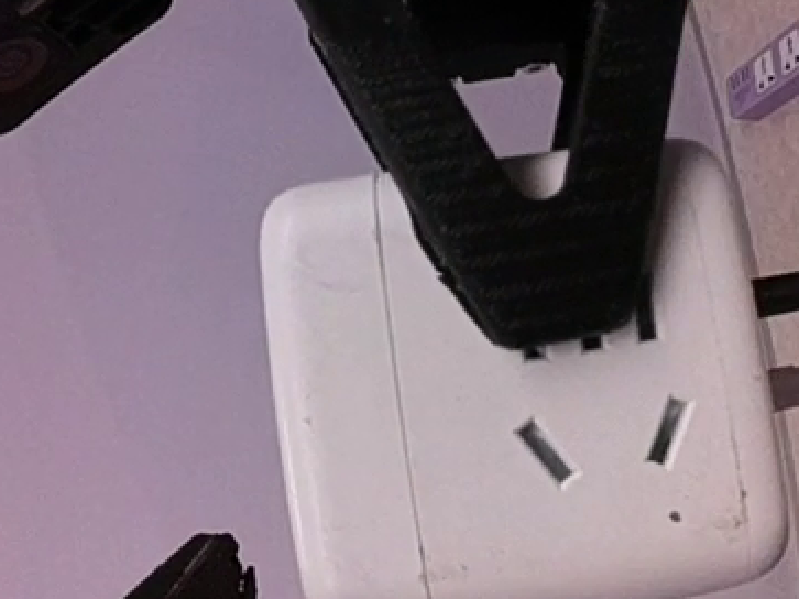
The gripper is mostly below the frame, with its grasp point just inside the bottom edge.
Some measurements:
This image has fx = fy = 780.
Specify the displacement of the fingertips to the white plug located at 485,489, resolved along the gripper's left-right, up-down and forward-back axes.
Left by 0.2 inches / up by 0.9 inches / back by 0.2 inches
